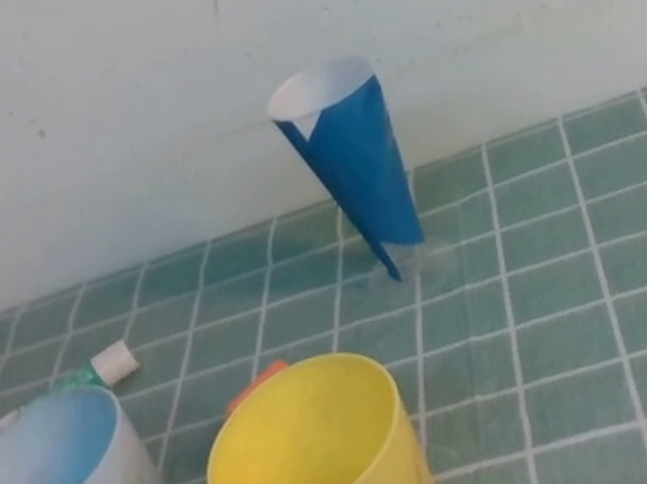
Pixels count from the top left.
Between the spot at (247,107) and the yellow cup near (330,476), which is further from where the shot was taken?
The spot at (247,107) is more distant.
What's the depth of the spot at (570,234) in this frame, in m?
It's 0.525 metres away.
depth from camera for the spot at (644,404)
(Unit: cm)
Maybe 42.7 centimetres.
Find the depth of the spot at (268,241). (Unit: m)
Roughly 0.641 metres.
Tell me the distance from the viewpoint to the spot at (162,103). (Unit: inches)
The depth is 24.6 inches.
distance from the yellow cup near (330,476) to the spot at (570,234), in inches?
The distance is about 7.3 inches.
